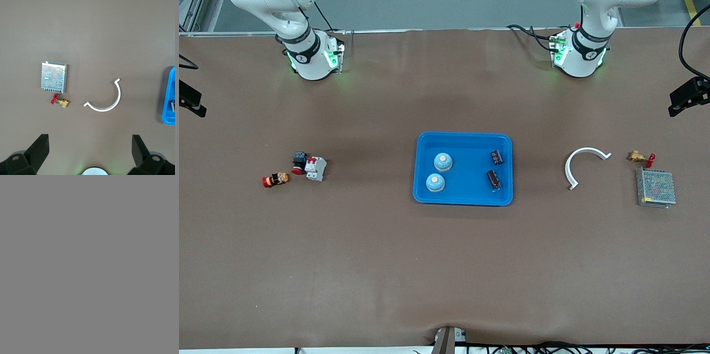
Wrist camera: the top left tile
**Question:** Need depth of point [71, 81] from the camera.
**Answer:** 64.7 cm

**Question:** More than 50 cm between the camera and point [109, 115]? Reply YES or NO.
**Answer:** YES

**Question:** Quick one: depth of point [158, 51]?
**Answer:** 57.3 cm

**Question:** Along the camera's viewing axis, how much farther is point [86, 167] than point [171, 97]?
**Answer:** 12.9 cm

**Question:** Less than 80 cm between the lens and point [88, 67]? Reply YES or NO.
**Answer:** YES

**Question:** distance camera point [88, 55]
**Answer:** 61.5 cm

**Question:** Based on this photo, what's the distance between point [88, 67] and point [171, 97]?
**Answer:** 39.7 cm

